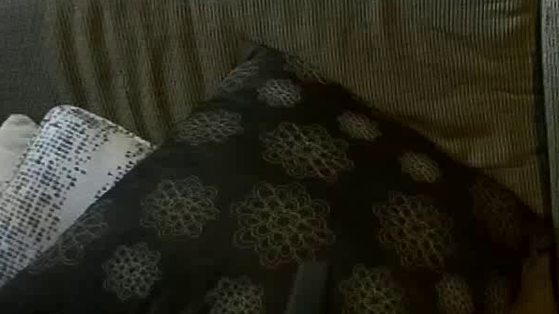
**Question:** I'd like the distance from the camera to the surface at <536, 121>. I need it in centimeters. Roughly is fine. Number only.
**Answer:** 85

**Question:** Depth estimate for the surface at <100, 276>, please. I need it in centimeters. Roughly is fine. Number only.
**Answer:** 66

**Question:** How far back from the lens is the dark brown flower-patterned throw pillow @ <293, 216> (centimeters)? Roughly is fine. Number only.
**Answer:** 69

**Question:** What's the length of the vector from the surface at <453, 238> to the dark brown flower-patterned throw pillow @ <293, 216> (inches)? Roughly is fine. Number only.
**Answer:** 7

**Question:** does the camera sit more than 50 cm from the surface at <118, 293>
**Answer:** Yes.

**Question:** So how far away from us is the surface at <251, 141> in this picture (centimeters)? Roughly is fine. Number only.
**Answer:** 76

